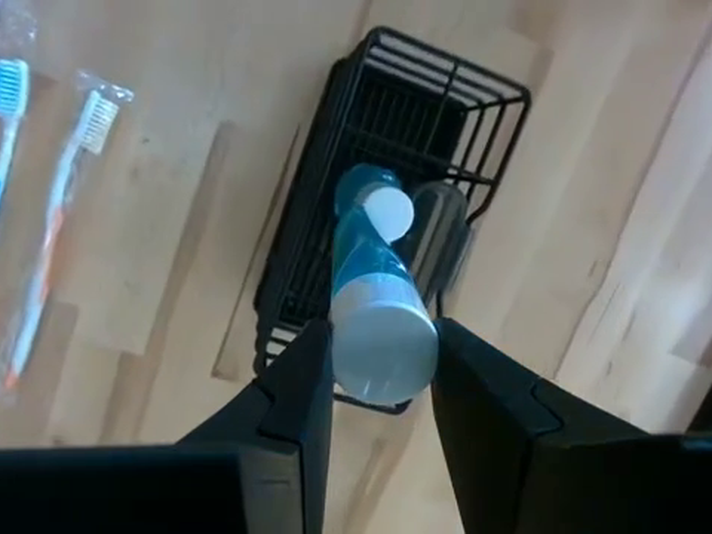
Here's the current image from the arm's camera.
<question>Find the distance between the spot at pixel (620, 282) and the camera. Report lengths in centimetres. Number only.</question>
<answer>34.4</answer>
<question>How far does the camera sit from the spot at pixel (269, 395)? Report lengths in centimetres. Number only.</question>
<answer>7.0</answer>
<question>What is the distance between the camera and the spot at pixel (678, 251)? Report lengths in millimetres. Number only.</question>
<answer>345</answer>
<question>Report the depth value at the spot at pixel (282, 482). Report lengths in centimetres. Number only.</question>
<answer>4.7</answer>
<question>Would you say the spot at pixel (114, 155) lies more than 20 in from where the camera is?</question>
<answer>No</answer>
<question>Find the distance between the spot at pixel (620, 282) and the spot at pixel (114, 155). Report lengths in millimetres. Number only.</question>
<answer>341</answer>
